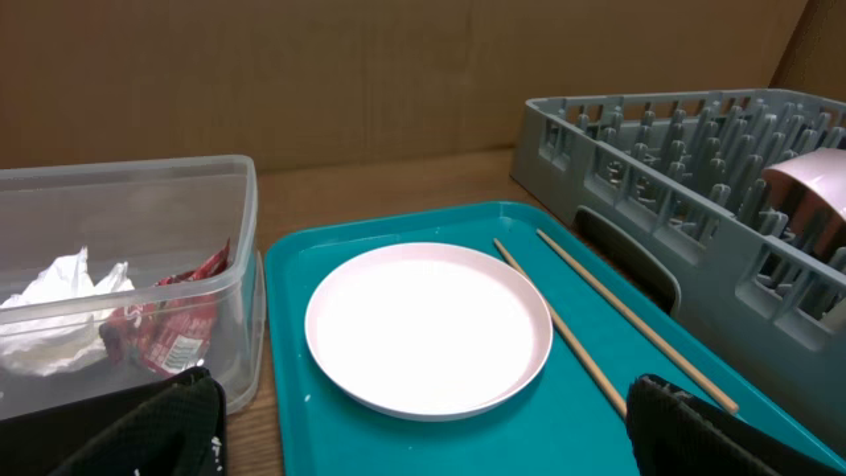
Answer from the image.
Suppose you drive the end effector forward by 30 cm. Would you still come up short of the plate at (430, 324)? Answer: no
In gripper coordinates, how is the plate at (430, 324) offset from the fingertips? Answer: 0.5 cm to the right; 14.0 cm down; 20.8 cm forward
